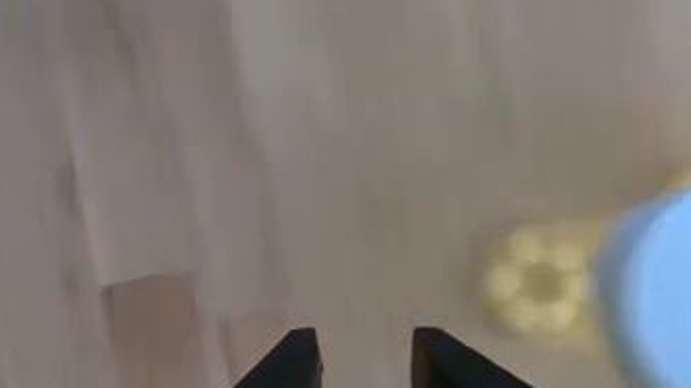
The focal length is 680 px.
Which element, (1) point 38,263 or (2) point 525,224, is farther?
(2) point 525,224

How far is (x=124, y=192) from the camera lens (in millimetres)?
272

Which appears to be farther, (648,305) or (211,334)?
(211,334)

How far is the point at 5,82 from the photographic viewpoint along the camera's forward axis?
27.1 cm

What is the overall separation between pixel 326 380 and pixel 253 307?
0.140ft

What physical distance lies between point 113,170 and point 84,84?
0.04 metres

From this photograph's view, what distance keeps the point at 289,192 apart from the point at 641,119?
15.5 cm

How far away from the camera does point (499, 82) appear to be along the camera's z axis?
0.29 meters

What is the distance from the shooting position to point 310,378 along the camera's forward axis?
0.08m

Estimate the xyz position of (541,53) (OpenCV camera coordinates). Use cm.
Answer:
(8.3, -6.0, 29.7)

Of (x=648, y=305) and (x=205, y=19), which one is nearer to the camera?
(x=648, y=305)

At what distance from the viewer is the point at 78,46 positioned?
27.5 centimetres

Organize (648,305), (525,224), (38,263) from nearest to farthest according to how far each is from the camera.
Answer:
(648,305)
(38,263)
(525,224)

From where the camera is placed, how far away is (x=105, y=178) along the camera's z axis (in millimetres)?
271

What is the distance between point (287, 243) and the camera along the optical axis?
0.28 meters

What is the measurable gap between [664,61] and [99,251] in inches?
10.00

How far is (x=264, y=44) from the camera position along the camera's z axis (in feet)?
0.93

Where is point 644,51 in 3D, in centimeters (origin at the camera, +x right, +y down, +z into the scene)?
(12.9, -6.1, 30.3)

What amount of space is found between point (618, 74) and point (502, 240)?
0.09m

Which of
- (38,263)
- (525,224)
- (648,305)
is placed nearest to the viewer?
(648,305)

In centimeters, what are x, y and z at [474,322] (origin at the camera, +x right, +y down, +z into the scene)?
(5.4, 5.4, 28.3)

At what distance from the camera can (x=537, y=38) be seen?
11.72 inches

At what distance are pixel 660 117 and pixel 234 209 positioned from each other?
18.7 centimetres
